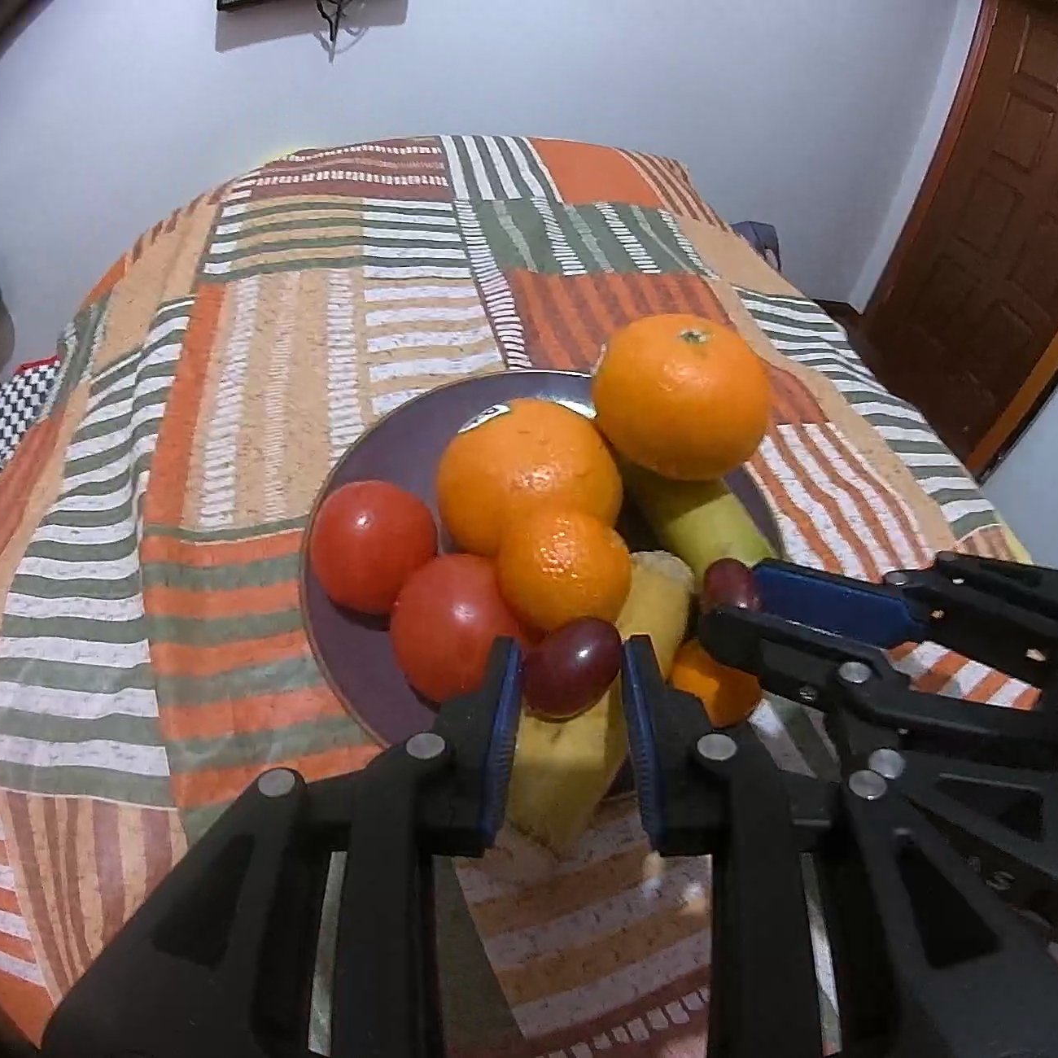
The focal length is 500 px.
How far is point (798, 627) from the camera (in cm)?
11.7
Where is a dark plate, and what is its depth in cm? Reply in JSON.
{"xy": [401, 449], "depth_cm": 20.7}
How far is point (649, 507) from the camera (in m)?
0.187
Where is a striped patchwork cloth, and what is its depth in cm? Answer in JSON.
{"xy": [161, 409], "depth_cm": 18.6}
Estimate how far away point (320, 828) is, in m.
0.061
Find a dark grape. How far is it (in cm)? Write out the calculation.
Location: (573, 666)
Endpoints: (529, 707), (615, 628)
Size in the image = sqrt((615 - 529)**2 + (707 - 628)**2) = 117 px
Real size ~ 2.9 cm
Depth = focal length * real size / size in the image = 500 * 2.9 / 117 = 12.4 cm
